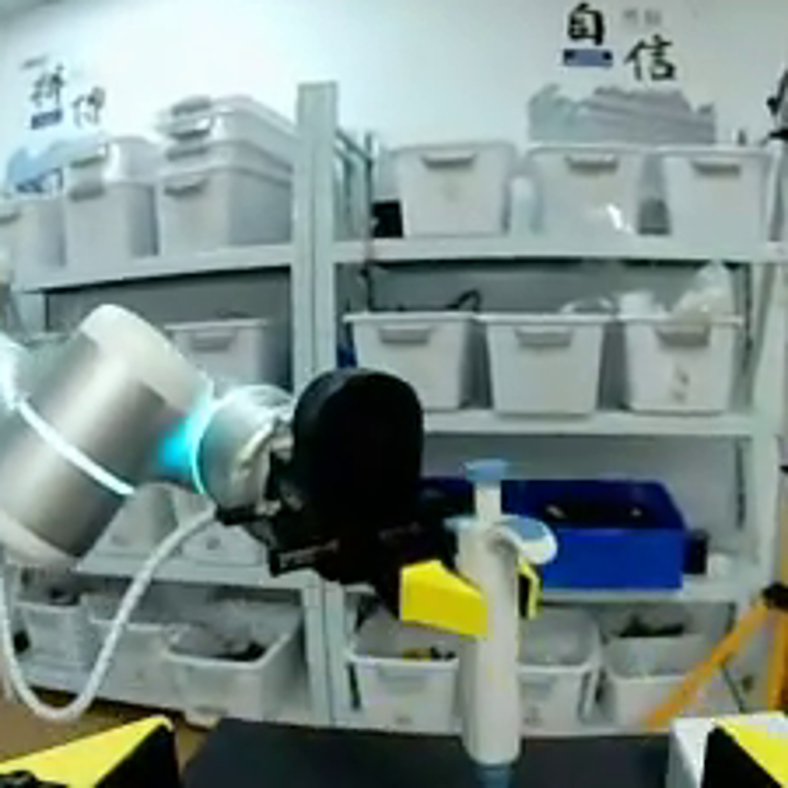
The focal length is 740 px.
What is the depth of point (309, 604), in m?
1.913
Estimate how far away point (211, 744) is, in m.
0.662
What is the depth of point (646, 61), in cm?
204.6
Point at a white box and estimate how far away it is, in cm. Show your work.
Pixel: (544, 355)
Edge pixels: (490, 362), (602, 367)
Apparent size = √((602 - 490)² + (367 - 362)²) = 112 px
Physical size ≈ 25.6 cm
Depth = focal length · physical size / apparent size = 740 · 25.6 / 112 = 169.1 cm
